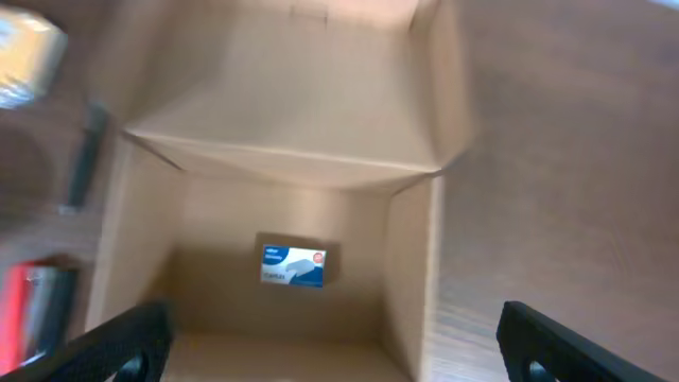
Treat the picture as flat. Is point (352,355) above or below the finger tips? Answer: Below
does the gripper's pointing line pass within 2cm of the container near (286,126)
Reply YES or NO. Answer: NO
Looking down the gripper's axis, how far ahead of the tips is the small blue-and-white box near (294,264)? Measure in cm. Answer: Roughly 16.7cm
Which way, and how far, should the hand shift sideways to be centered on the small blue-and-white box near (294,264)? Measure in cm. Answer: Left: 3.7cm
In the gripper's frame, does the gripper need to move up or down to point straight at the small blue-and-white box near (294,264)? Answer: Down
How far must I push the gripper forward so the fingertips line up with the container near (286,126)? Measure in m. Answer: Roughly 0.154m
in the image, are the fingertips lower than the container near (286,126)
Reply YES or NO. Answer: YES
